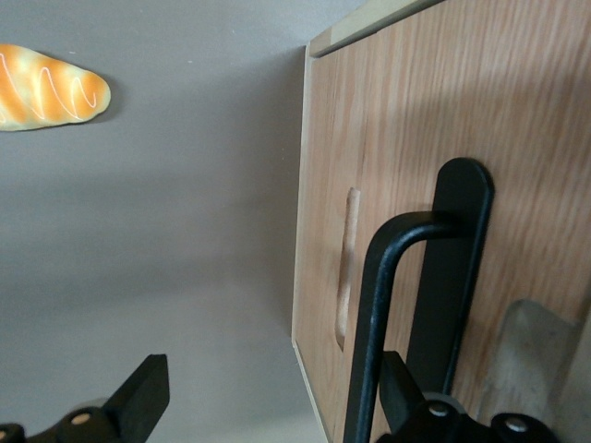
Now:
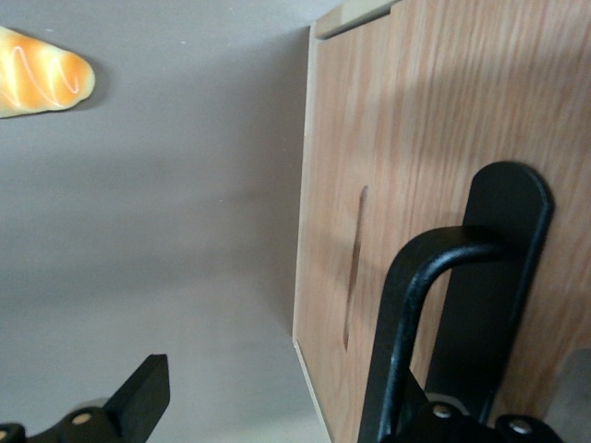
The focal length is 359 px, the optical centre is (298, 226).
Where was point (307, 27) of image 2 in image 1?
[303, 46]
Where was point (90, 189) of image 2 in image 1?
[103, 195]
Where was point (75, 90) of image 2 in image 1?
[93, 105]
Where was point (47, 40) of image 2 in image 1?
[70, 61]
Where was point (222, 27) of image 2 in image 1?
[225, 47]
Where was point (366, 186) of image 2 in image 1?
[351, 188]
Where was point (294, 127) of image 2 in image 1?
[291, 138]
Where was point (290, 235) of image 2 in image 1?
[288, 239]
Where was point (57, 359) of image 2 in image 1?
[68, 356]
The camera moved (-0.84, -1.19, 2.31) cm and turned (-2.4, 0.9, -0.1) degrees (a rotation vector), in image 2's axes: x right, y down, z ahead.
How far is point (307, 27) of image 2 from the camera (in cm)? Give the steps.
Same point in image 1: (303, 46)
Lens distortion: small
Without the rotation = (303, 46) rotated by (2.4, -0.9, 0.1) degrees = (298, 27)
Parallax in x = 298 − 307 = -9 px, too small to triangulate
Depth by eye ≈ 31.4 cm
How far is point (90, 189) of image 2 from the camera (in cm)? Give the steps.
Same point in image 1: (103, 195)
Lens distortion: small
Without the rotation = (103, 195) rotated by (2.4, -0.9, 0.1) degrees = (95, 179)
Parallax in y = 179 − 189 = -10 px
Pixels from centre = 179 − 226 = -47 px
Depth = (focal length × move down − pixels from centre × move ahead) ÷ parallax = (359 × (-1.19) − (-47) × 2.31) ÷ (-10) = (-427.21 − (-108.57)) ÷ (-10) = -318.64 ÷ (-10) = 31.9 cm
